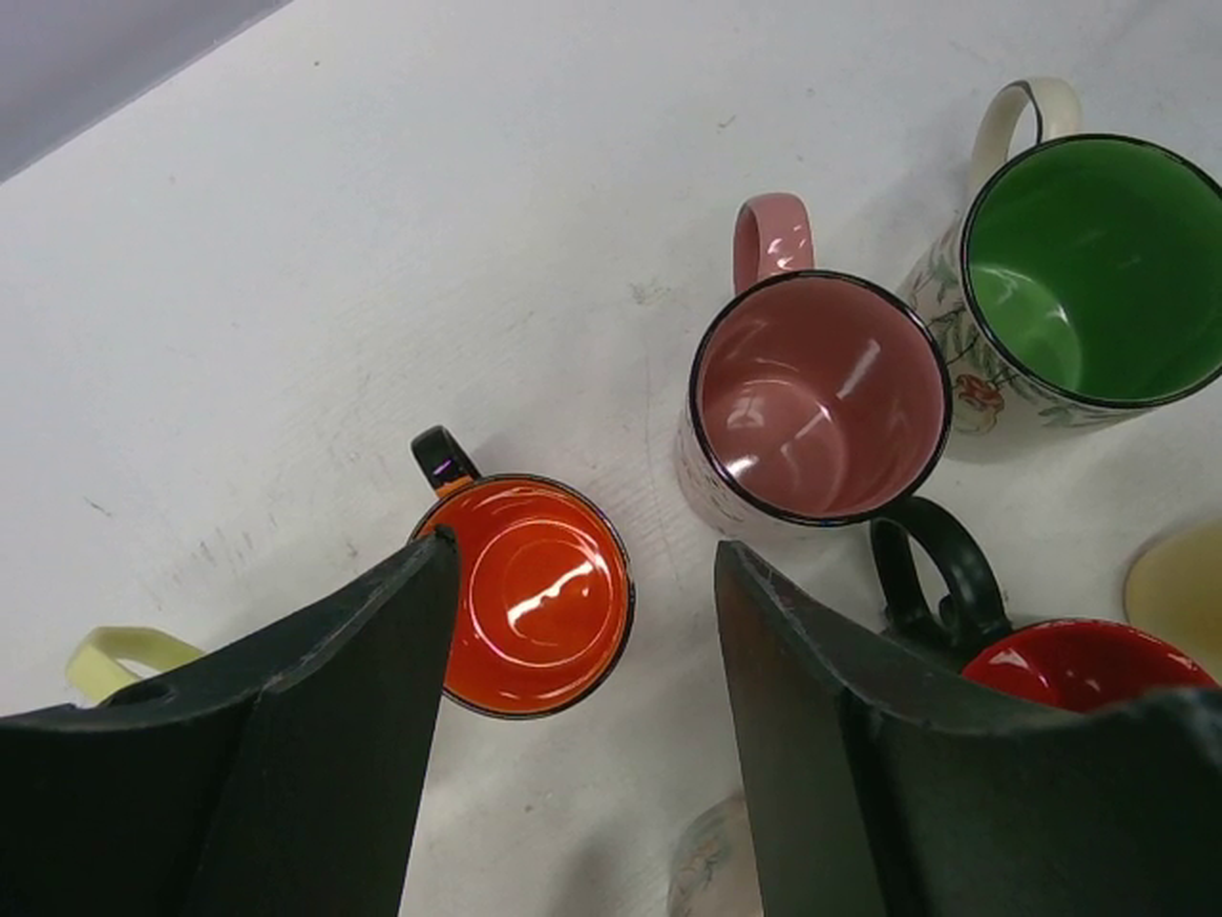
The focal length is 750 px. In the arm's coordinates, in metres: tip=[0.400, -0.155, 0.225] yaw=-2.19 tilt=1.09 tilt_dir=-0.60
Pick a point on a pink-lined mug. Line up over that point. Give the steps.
Pink-lined mug: at (816, 411)
Spot straight below the gripper: (613, 585)
Error right in the picture: about 0.091 m
Error up in the picture: about 0.084 m
Picture right, in the arm's axes = (cos(yaw), sin(yaw)) = (cos(-2.19), sin(-2.19)) = (-0.580, -0.814)
Picture up, in the arm's axes = (-sin(yaw), cos(yaw)) = (0.814, -0.580)
Move = error right * picture right + error up * picture up = 0.091 * (-0.580, -0.814) + 0.084 * (0.814, -0.580) = (0.016, -0.123) m
Goal = tip + move = (0.400, -0.155) + (0.016, -0.123) = (0.416, -0.278) m
Length of the move = sqrt(0.016^2 + (-0.123)^2) = 0.124 m
Lined up to begin with (within 0.02 m)? 0.124 >= 0.02, so no
